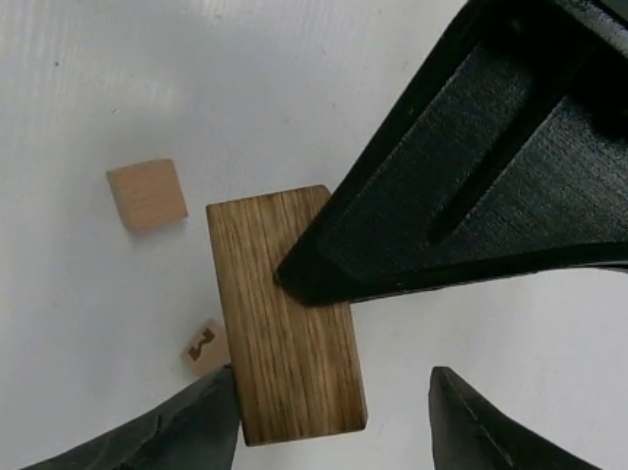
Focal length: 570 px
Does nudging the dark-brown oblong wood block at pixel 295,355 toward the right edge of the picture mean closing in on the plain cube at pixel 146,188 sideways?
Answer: no
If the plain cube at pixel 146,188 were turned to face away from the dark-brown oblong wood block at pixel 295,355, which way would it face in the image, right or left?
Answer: left
